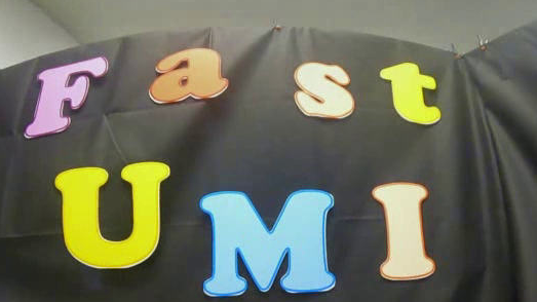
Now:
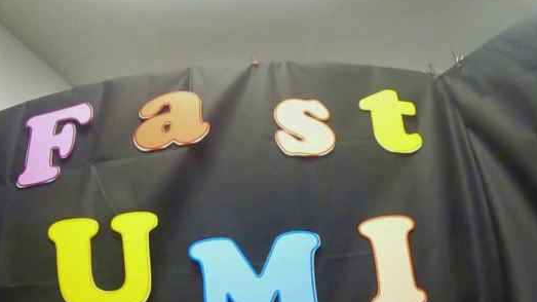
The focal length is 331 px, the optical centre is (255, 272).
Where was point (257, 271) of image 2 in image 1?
[268, 227]
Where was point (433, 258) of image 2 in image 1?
[444, 228]
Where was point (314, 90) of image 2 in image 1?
[336, 57]
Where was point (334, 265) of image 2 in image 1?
[346, 226]
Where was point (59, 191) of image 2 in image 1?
[68, 140]
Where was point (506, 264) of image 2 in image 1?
[515, 243]
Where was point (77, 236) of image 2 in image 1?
[85, 185]
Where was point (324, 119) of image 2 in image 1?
[345, 84]
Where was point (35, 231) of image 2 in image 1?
[41, 181]
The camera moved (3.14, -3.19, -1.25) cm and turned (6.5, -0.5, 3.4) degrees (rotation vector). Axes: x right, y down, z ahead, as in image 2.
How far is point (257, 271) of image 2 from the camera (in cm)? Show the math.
In image 1: (268, 227)
Lens distortion: too large to triangulate
Depth by eye ~ 87.3 cm
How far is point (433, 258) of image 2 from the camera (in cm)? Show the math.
In image 1: (444, 228)
Lens distortion: too large to triangulate
Depth by eye ~ 87.0 cm
